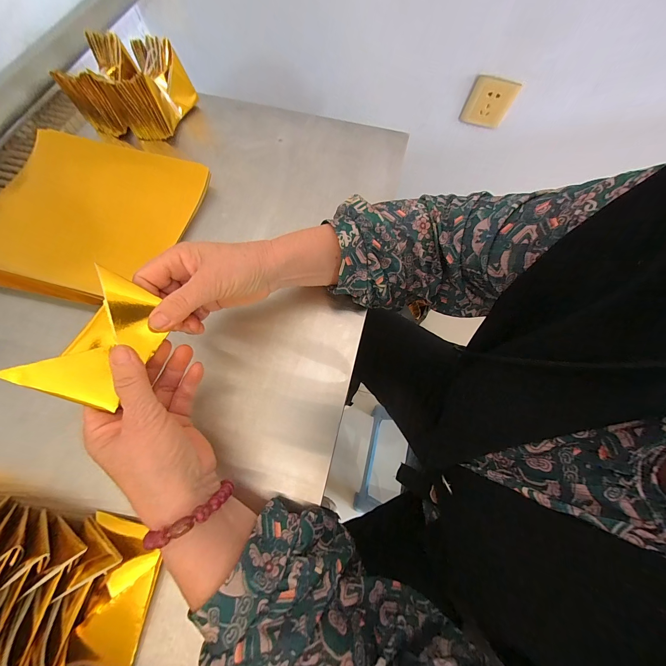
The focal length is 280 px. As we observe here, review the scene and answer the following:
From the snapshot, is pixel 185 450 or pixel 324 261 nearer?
pixel 185 450

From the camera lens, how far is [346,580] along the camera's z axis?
0.768 ft

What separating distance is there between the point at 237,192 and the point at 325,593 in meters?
0.449

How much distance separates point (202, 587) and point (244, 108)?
0.593 meters

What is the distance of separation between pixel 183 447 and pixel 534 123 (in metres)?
0.865

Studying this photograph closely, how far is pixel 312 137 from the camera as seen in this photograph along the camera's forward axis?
430mm

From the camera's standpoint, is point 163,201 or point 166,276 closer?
point 166,276

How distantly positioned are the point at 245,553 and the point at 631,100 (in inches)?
37.45

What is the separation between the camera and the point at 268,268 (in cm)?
26.8

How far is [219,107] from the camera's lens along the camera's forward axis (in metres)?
0.461

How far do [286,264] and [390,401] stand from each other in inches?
14.82

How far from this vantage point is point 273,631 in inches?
7.18

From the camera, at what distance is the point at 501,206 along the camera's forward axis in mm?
274

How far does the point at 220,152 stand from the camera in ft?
1.401

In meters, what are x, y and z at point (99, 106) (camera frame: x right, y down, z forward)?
(-0.320, -0.310, 0.389)

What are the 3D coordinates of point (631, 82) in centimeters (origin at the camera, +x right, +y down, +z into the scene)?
(55.6, -46.7, 52.9)

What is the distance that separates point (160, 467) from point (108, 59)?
559 mm

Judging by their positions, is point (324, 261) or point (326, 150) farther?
point (326, 150)

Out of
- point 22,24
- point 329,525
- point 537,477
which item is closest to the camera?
point 537,477

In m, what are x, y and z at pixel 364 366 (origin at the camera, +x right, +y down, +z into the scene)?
(0.062, 0.067, 0.560)

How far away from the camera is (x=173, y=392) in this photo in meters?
0.261

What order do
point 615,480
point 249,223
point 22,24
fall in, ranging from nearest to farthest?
point 615,480 → point 249,223 → point 22,24

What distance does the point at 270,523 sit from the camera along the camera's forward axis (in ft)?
0.749
